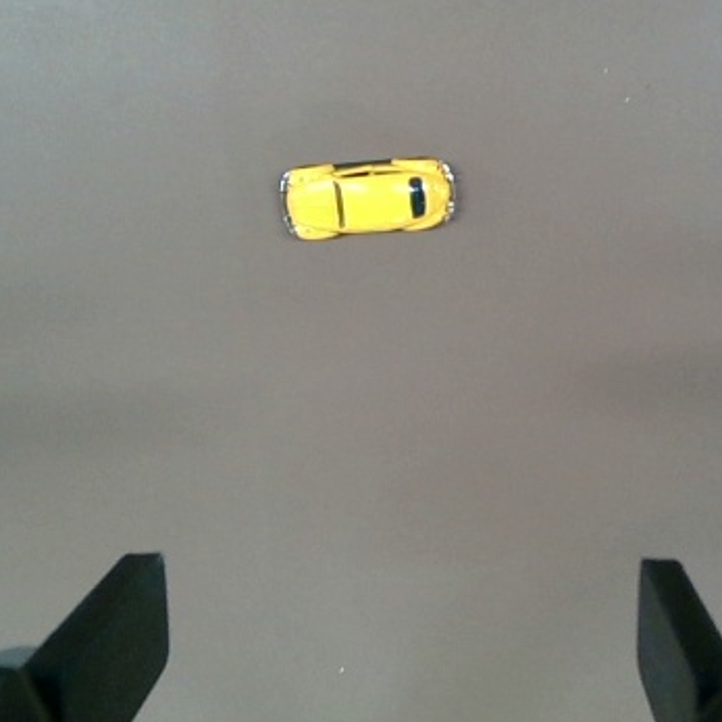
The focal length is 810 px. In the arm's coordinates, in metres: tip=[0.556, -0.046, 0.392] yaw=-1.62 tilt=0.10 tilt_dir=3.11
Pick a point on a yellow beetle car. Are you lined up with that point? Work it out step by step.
Yellow beetle car: pixel (377, 196)
Going straight down, the gripper lands at: (439, 247)
Offset right in the picture ~ -0.038 m
Offset up in the picture ~ 0.038 m
Picture right, in the arm's axes = (cos(yaw), sin(yaw)) = (cos(-1.62), sin(-1.62)) = (-0.049, -0.999)
Picture up, in the arm's axes = (-sin(yaw), cos(yaw)) = (0.999, -0.049)
Move = offset right * picture right + offset up * picture up = -0.038 * (-0.049, -0.999) + 0.038 * (0.999, -0.049) = (0.040, 0.036) m
New position = tip + move = (0.556, -0.046) + (0.040, 0.036) = (0.596, -0.010) m
Distance to move = sqrt(0.040**2 + 0.036**2) = 0.054 m
Lined up (within 0.02 m)? 0.054 >= 0.02, so no
